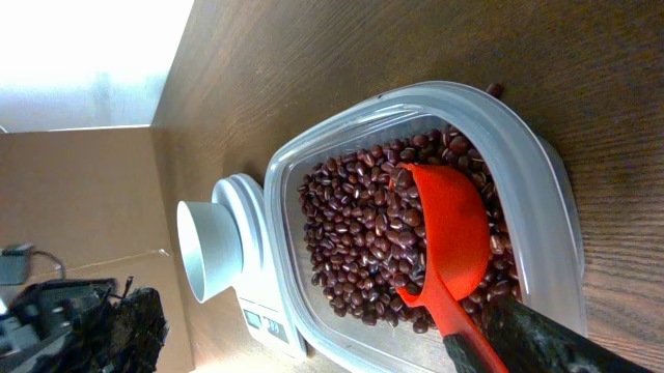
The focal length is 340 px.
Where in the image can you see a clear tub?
(545, 187)

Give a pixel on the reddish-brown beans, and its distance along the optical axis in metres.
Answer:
(358, 222), 0.181 metres

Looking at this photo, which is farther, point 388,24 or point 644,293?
point 388,24

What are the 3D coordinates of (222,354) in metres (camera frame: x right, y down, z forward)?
(-0.229, 0.363, 0.718)

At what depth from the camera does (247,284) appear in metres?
0.394

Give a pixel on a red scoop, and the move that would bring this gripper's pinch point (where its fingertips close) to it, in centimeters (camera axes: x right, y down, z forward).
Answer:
[446,233], offset (4.1, -1.8, 2.3)

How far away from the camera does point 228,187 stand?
391 millimetres

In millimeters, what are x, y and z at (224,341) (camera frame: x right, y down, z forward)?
(-214, 318, 684)

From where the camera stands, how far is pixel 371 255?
176 millimetres

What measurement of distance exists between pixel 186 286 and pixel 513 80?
1025 millimetres

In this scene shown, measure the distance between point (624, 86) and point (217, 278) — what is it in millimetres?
352

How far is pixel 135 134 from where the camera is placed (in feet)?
3.566

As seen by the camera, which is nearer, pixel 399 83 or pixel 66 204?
pixel 399 83

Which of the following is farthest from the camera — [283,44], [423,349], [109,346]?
[283,44]

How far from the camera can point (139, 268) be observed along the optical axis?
104.5 cm

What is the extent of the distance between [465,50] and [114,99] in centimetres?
94.9

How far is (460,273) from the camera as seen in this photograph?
121 mm

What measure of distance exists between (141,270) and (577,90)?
3.882 ft

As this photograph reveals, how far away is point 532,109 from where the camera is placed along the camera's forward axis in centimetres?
14.7

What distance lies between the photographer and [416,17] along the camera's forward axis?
0.191 metres
